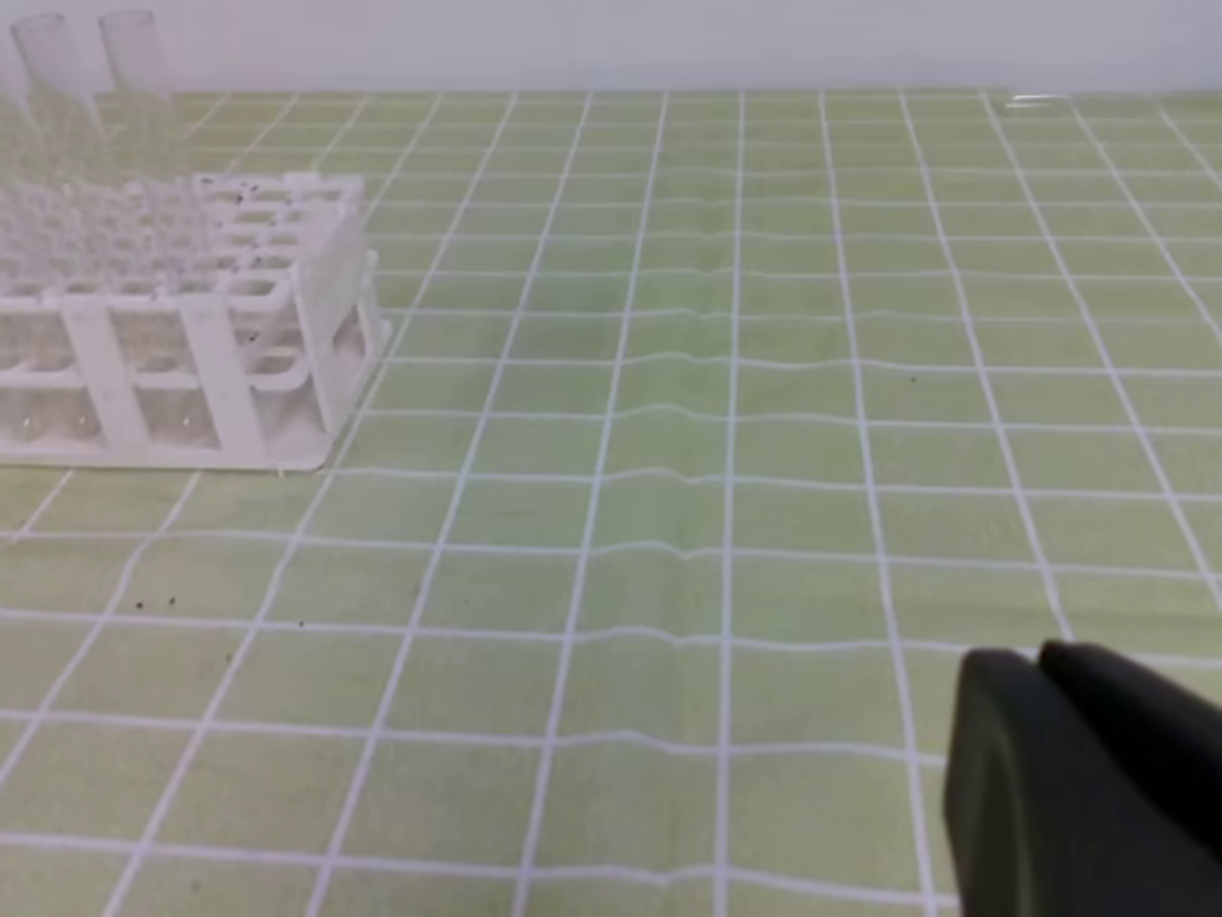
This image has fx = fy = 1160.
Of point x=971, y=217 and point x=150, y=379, point x=150, y=379 is higher.
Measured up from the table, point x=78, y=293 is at 6.3 centimeters.
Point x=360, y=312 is 2.5 centimeters above the table.
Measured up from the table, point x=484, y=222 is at 0.0 centimeters.
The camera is 22.9 centimeters above the table.
